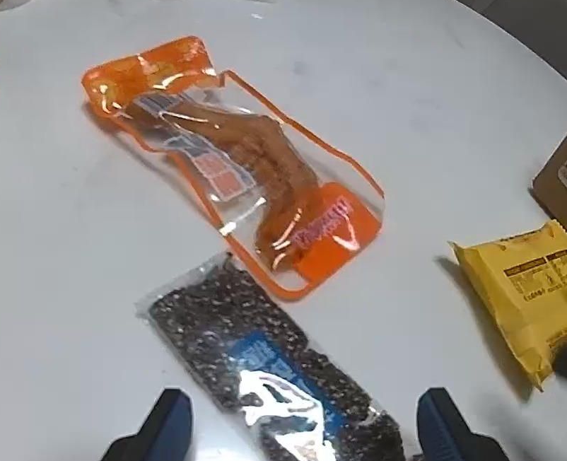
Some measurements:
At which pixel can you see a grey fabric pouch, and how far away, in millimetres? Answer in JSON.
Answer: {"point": null, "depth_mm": null}
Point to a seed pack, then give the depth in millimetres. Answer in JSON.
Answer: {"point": [278, 397], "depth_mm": 139}
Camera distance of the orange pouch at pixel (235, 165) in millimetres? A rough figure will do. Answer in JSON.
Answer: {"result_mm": 205}
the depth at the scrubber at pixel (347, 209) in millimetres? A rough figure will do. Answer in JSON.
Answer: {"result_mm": null}
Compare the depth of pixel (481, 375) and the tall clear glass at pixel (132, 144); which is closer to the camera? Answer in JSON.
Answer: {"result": null}
